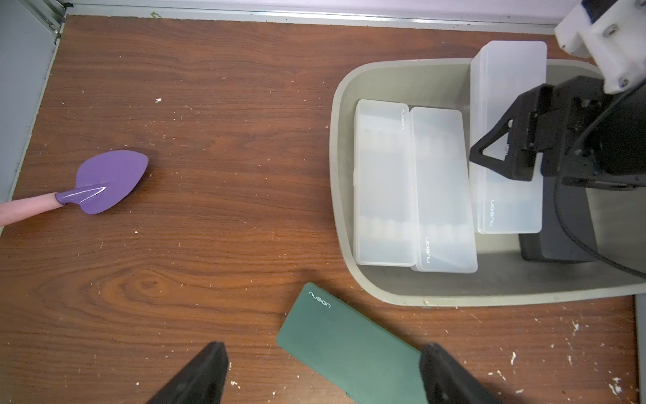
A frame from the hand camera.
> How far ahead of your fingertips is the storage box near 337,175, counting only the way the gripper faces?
About 166 millimetres.
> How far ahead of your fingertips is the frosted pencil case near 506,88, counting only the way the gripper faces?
About 218 millimetres.
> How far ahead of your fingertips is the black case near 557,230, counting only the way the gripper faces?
About 166 millimetres.
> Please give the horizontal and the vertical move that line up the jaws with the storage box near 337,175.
Right: 16 millimetres and up: 14 millimetres.
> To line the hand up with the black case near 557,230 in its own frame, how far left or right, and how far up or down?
Right: 276 millimetres and down: 48 millimetres.
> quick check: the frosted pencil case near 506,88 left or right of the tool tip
Right.
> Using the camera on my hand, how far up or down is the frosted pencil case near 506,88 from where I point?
Up: 91 millimetres.
